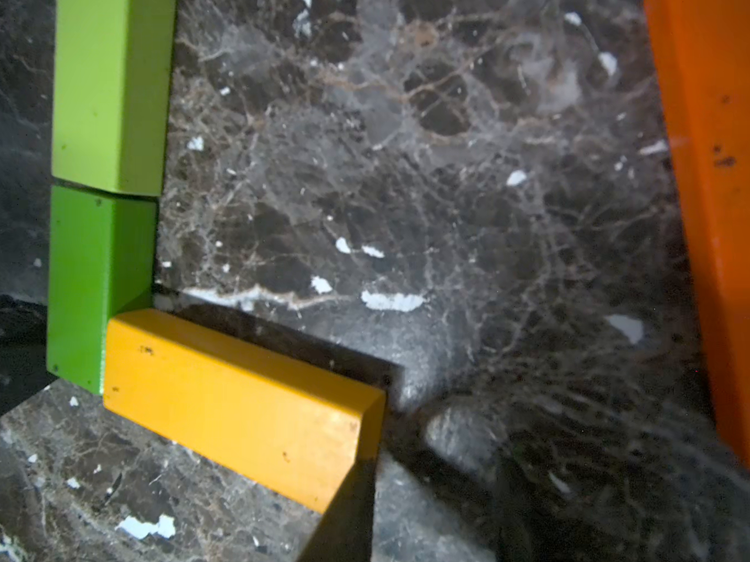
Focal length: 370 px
| fingertips to the yellow bar at (244, 408) | 2.0 in to the left, then 0.4 in up, then 0.5 in forward |
